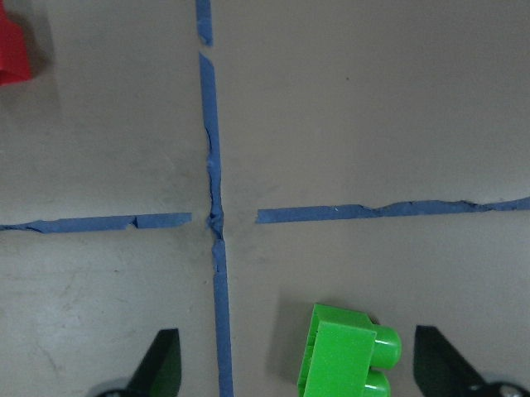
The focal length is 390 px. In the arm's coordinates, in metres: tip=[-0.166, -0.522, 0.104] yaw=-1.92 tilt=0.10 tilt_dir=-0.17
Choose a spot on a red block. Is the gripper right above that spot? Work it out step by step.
Red block: pixel (15, 70)
Spot straight below the gripper: (287, 277)
Error right in the image: about -0.174 m
Error up in the image: about 0.143 m
Image right, in the arm's axes = (cos(yaw), sin(yaw)) = (cos(-1.92), sin(-1.92)) = (-0.342, -0.940)
Image up, in the arm's axes = (-sin(yaw), cos(yaw)) = (0.940, -0.342)
Move = error right * image right + error up * image up = -0.174 * (-0.342, -0.940) + 0.143 * (0.940, -0.342) = (0.194, 0.115) m
New position = tip + move = (-0.166, -0.522) + (0.194, 0.115) = (0.028, -0.407) m
Distance to move = sqrt(0.194^2 + 0.115^2) = 0.226 m
Lined up (within 0.02 m)? 0.226 >= 0.02, so no
